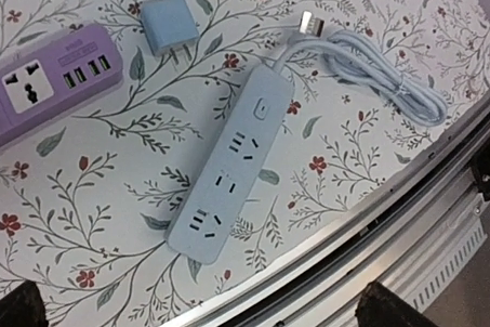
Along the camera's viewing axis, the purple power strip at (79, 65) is 0.279 m out.
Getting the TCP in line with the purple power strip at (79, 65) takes 0.096 m left and 0.009 m up.
